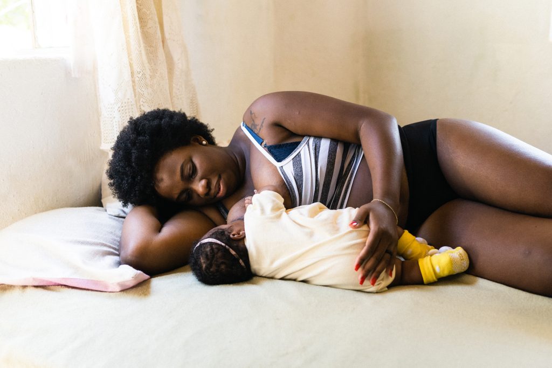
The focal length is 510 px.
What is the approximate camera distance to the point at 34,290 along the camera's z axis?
1469 millimetres

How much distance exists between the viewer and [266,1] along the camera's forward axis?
3.22m

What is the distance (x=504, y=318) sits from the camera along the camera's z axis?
119 cm

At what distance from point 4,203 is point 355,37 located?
253 centimetres

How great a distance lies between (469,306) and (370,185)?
53 centimetres

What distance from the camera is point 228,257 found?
55.8 inches

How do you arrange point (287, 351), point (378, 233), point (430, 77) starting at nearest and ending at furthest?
point (287, 351) → point (378, 233) → point (430, 77)

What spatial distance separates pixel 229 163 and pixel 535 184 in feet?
3.12

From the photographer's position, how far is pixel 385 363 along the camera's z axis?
1.02 metres

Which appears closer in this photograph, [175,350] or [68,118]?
[175,350]

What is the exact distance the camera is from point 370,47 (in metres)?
3.53

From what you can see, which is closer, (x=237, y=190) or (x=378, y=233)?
(x=378, y=233)

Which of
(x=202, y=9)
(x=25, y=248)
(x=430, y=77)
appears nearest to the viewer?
(x=25, y=248)

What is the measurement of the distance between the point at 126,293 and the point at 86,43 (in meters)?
1.10

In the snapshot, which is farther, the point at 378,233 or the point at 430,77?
the point at 430,77

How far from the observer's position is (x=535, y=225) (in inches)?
55.2

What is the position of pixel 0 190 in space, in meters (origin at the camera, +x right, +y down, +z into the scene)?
(-0.97, 0.02, 1.81)

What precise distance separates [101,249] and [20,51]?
1.02 meters

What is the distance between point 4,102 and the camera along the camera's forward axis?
1.79 m

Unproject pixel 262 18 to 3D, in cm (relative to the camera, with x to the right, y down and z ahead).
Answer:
(-9, -103, 320)

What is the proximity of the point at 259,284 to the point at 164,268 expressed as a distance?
35 centimetres

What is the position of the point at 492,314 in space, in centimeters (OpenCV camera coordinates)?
(51, 31, 121)

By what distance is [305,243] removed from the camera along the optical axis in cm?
139
